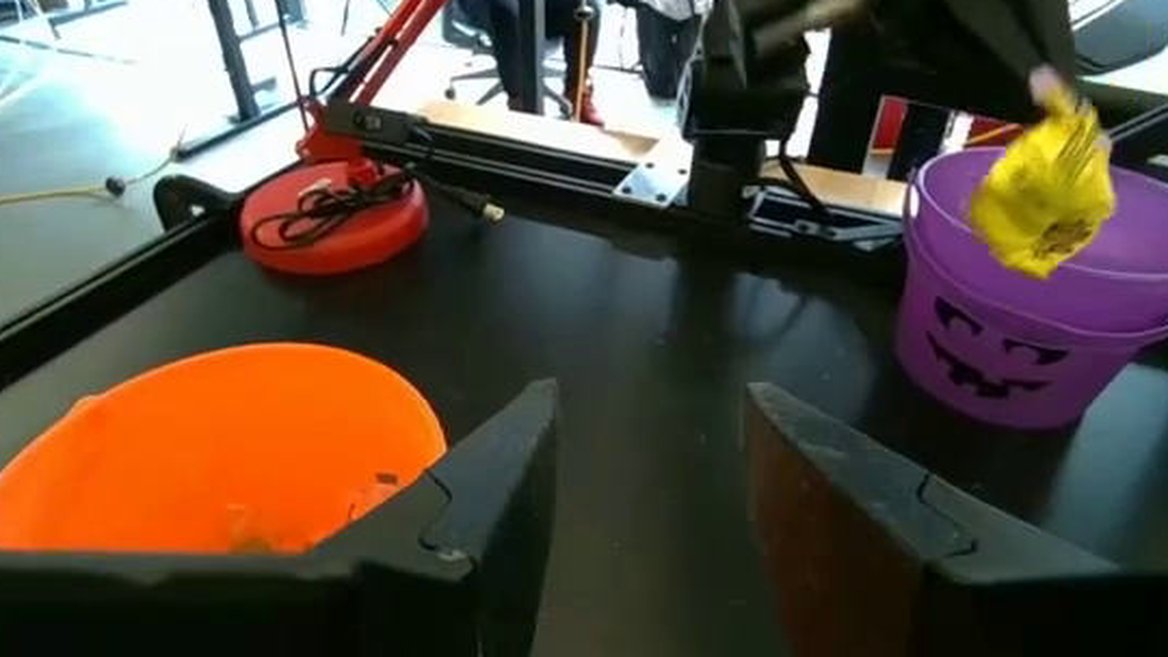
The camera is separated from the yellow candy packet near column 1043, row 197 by 258mm.
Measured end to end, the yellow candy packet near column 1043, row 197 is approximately 64mm.
